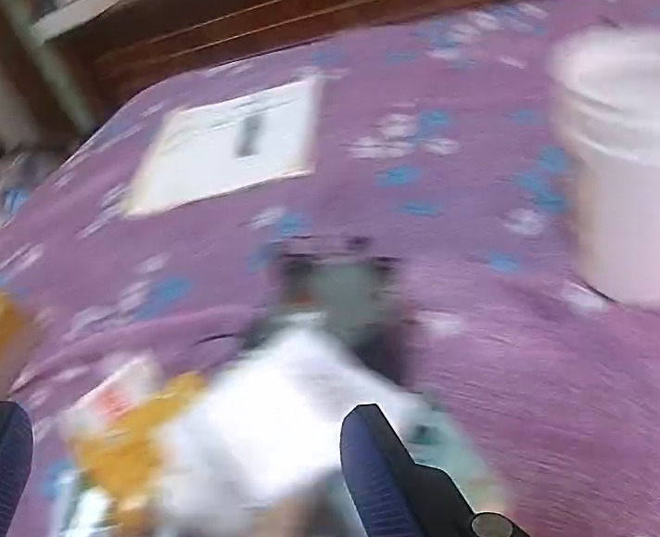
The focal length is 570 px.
Looking through the camera, the point at column 629, row 70 is about 22.1 cm away.
The point at column 451, row 287 has a depth from the camera of 29.9 cm.
Measured from the camera, the point at column 109, row 271 is 42.4 cm away.
For the point at column 351, row 310 versus the point at column 406, row 205, closer to the camera is the point at column 351, row 310.
The actual distance between the point at column 629, row 70 and the point at column 186, row 252 is close to 32.1 cm.
Measured from the camera, the point at column 186, row 252 is 41.3 cm away.
